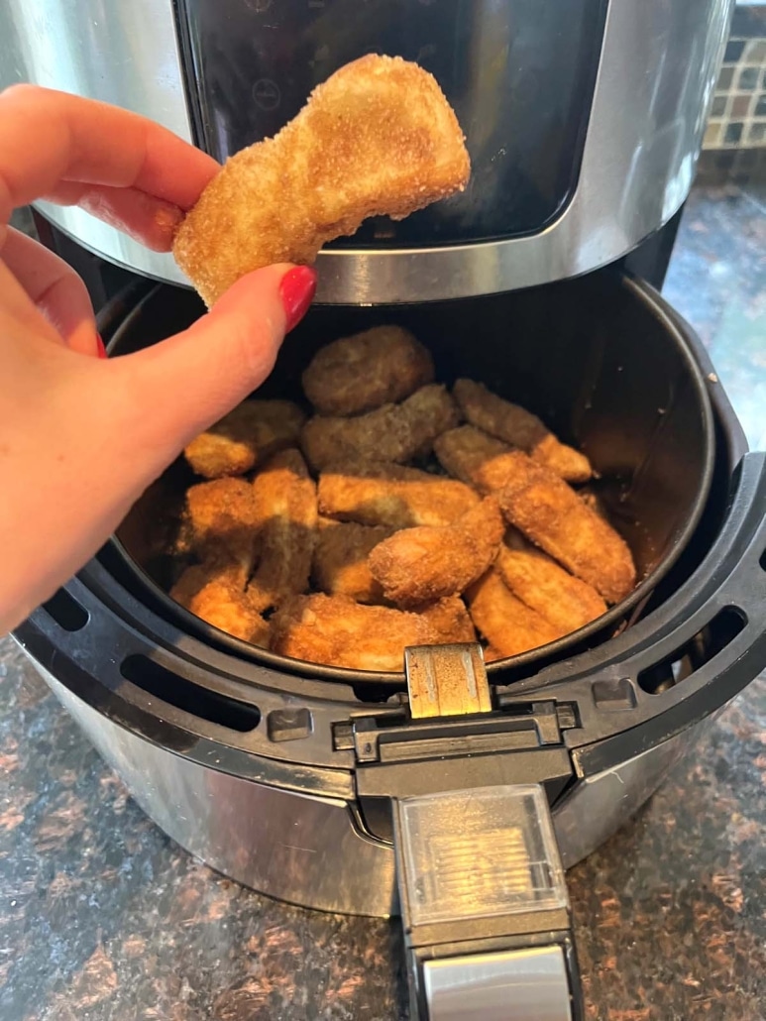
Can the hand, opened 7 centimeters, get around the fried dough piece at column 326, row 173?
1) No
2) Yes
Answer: 2
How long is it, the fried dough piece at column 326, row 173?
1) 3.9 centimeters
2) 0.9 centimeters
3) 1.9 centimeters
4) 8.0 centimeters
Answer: 4
